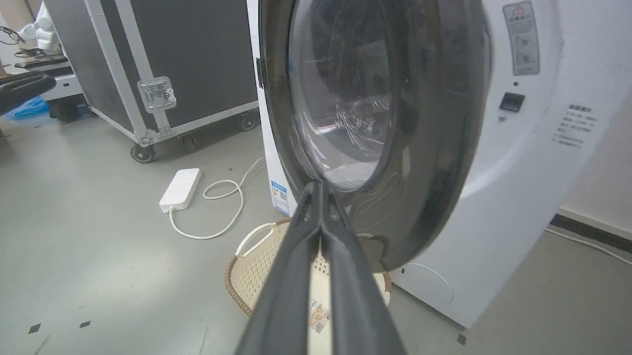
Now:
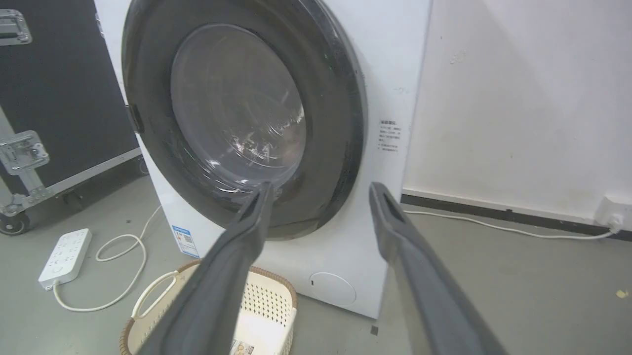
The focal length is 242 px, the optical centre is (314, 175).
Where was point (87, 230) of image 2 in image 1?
[198, 170]
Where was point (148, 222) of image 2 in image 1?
[247, 173]
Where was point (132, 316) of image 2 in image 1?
[236, 254]
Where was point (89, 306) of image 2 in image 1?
[195, 235]
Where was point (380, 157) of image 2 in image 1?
[551, 151]
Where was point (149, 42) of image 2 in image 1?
out of view
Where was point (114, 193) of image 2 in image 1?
[220, 142]
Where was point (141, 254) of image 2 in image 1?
[239, 200]
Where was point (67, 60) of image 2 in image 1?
[199, 15]
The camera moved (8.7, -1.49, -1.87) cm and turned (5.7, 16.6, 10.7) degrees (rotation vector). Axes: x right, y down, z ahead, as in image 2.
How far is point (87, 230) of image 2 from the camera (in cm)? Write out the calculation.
Same point in image 1: (198, 170)
Lens distortion: too large to triangulate
Estimated depth ≈ 88.0 cm
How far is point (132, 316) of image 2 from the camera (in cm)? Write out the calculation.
Same point in image 1: (236, 254)
Lens distortion: too large to triangulate
Estimated depth ≈ 44.7 cm
